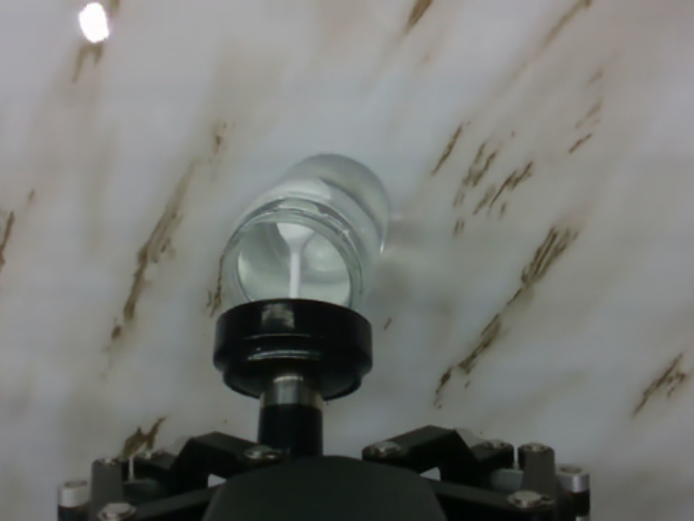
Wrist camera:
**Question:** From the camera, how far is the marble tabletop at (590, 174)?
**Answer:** I'd say 32.9 centimetres.

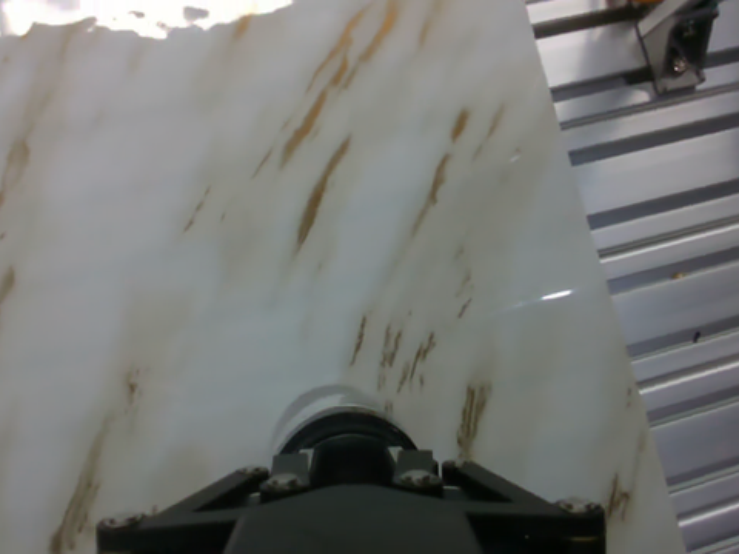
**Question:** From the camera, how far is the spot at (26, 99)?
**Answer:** I'd say 37.8 centimetres.

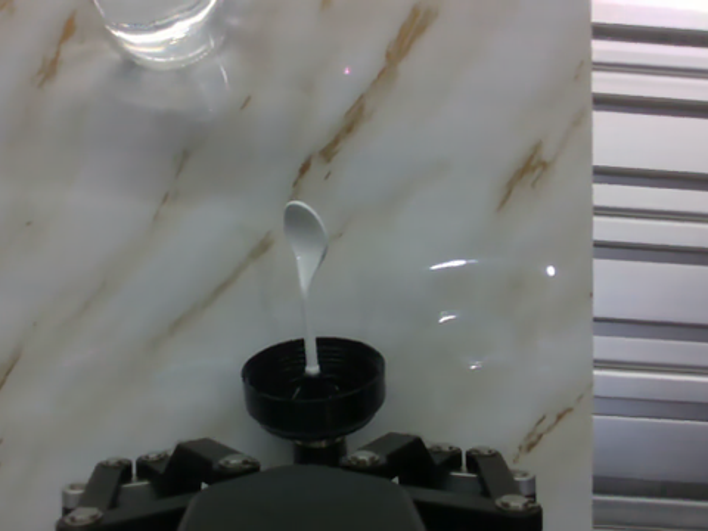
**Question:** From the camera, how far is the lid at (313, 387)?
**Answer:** I'd say 29.4 centimetres.

